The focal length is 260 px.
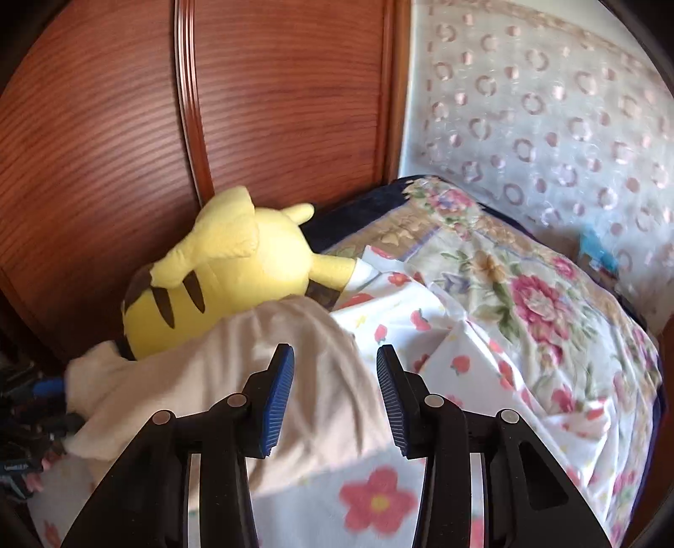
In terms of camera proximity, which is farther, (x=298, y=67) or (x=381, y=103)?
(x=381, y=103)

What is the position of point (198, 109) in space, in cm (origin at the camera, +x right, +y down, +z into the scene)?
(-29.5, -38.7, 41.1)

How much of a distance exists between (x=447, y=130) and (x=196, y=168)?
153.6 cm

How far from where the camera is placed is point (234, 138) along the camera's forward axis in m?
0.52

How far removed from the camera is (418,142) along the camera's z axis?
155.0 centimetres

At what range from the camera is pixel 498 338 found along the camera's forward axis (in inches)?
21.95

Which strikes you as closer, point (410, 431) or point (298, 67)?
point (410, 431)

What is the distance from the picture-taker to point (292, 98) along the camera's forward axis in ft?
1.77

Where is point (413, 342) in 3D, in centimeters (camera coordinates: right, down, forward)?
(15.6, 10.7, 49.4)

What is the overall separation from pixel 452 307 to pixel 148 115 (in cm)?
84.2

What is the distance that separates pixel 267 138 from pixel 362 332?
527mm

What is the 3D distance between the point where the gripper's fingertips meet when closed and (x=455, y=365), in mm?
436

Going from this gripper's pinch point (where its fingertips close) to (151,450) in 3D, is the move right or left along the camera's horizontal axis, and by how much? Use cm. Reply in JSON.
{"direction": "left", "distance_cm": 5.6}

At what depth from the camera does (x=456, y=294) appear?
2.187ft

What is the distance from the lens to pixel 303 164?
69.9cm

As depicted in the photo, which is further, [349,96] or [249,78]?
[349,96]

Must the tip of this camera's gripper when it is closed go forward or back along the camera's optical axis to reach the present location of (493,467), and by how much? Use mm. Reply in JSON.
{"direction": "back", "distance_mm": 73}

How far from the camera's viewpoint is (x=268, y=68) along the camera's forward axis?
0.45 m

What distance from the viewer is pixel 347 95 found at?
637 millimetres

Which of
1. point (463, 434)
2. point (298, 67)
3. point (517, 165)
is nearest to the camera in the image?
point (463, 434)

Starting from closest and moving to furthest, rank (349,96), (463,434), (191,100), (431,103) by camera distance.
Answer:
(463,434), (191,100), (349,96), (431,103)

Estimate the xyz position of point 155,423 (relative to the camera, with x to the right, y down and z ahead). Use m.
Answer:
(-0.060, 0.045, 0.064)

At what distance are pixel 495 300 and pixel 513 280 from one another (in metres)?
0.15

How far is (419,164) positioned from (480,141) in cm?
50.9

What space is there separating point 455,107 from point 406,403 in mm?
1774

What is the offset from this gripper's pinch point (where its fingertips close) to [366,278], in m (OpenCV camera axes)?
(0.077, -0.060, 0.496)

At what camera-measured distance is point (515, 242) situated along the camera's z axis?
0.87 metres
